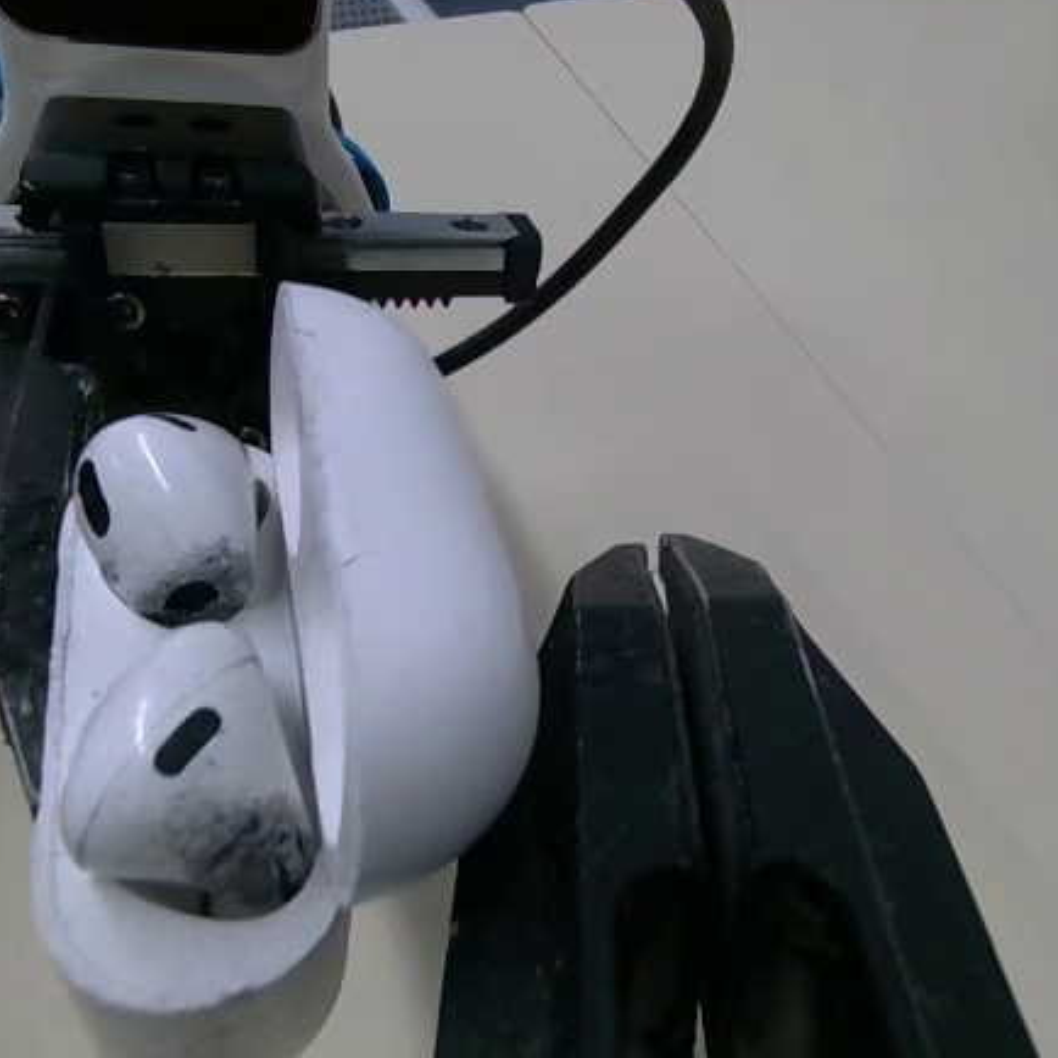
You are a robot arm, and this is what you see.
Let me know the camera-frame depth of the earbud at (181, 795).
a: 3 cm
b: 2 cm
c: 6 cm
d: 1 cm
c: 6 cm
